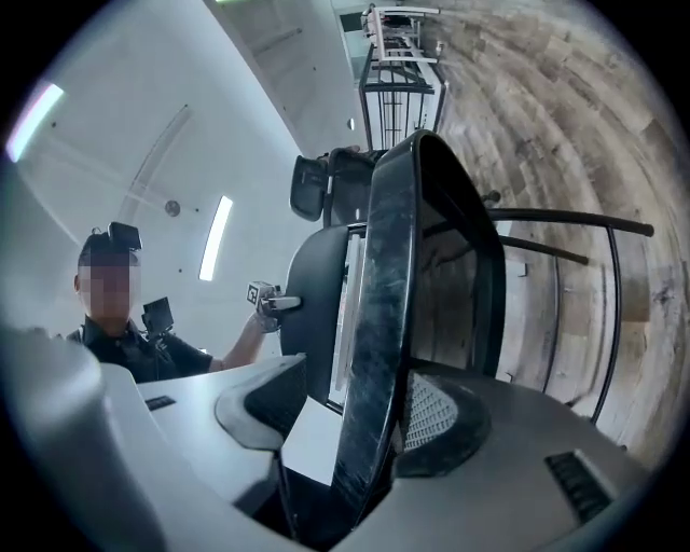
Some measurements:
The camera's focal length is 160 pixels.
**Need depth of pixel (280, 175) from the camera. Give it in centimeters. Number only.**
325.1

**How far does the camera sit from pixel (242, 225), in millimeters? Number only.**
2930

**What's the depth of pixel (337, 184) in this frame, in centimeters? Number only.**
74.7

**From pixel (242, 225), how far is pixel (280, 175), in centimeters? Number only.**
148.5

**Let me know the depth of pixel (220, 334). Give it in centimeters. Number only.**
276.9

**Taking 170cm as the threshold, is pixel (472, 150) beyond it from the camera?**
No

